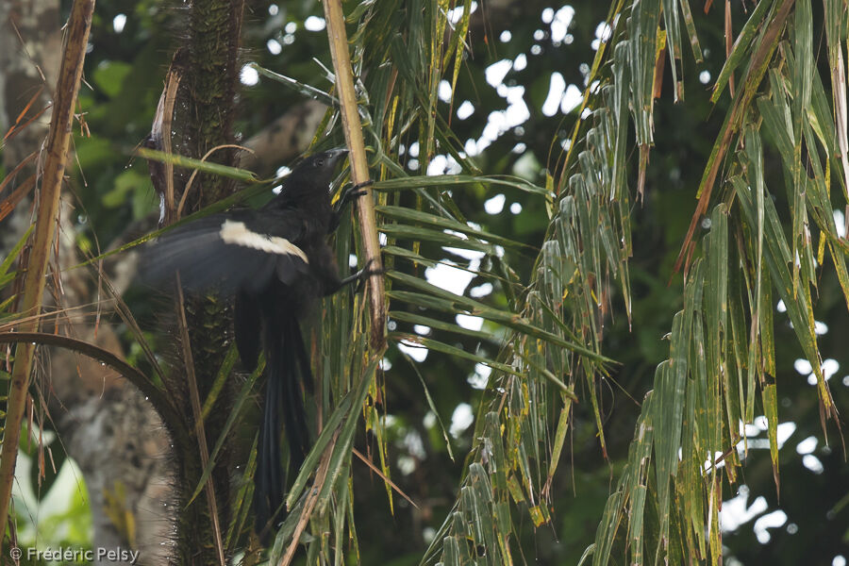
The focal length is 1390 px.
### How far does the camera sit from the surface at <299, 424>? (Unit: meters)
Estimated at 2.04 meters.

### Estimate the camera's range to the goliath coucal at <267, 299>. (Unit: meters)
The camera is 2.20 meters from the goliath coucal at <267, 299>.

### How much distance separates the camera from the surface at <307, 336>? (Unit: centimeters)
It's about 221 centimeters away.

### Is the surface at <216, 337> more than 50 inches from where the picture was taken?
Yes.

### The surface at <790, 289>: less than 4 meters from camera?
Yes.

